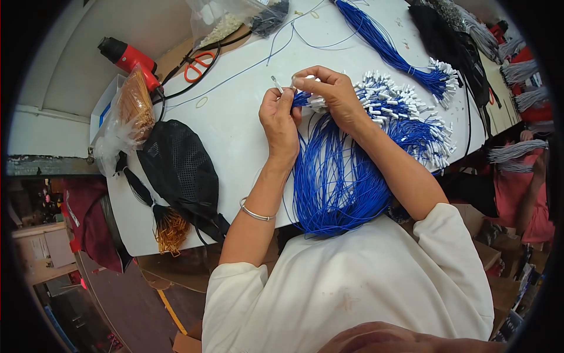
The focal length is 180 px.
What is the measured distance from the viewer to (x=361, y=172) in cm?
29.6

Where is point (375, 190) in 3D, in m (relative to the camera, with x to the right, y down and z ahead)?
(0.161, 0.019, 0.293)

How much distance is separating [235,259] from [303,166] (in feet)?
0.652

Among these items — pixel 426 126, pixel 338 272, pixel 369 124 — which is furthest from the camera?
pixel 426 126

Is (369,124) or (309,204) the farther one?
(309,204)

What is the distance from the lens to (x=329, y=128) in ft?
1.018

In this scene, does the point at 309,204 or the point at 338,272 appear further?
the point at 309,204

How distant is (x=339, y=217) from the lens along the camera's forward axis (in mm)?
327

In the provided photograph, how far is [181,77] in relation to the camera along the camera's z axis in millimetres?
359

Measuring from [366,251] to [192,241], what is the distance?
0.362 m

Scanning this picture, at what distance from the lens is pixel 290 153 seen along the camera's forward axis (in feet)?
0.887

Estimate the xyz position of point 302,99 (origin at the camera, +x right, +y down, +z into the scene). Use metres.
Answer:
(0.030, -0.128, 0.268)

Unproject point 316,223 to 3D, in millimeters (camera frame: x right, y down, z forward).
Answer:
(58, 79, 319)

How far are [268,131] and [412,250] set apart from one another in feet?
0.912

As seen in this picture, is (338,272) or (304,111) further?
(304,111)

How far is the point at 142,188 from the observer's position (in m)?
0.360

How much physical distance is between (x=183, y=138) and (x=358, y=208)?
13.64 inches

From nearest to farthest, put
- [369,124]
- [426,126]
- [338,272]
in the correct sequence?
[338,272], [369,124], [426,126]

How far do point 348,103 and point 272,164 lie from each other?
5.59 inches

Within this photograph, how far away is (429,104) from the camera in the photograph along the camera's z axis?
0.863ft

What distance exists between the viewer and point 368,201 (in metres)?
0.298

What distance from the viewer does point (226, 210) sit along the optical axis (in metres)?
0.347

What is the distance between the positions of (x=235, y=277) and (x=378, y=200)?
278mm
